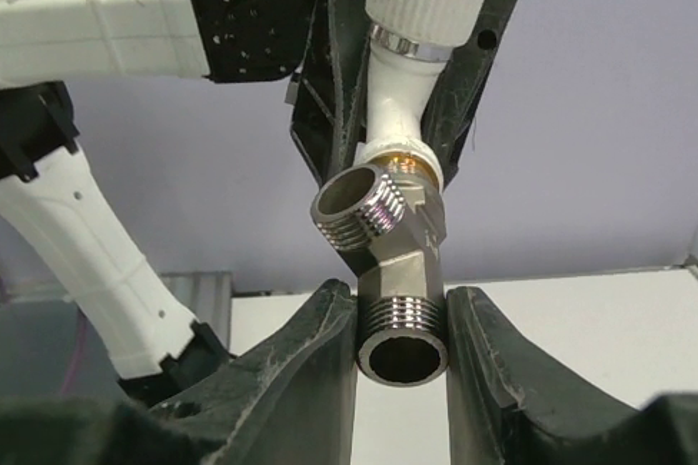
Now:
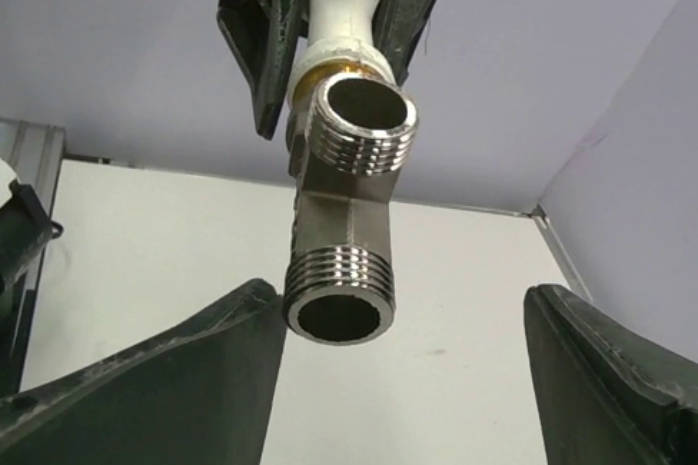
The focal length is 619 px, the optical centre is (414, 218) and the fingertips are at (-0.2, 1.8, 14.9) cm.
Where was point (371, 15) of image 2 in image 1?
[419, 116]
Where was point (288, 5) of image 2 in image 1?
[348, 113]
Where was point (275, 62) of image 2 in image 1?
[339, 161]
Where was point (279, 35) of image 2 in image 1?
[342, 138]
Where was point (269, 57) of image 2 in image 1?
[334, 158]
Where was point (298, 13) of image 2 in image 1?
[357, 120]
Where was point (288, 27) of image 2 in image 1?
[349, 132]
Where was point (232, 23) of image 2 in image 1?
[303, 134]
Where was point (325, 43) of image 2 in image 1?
[380, 140]
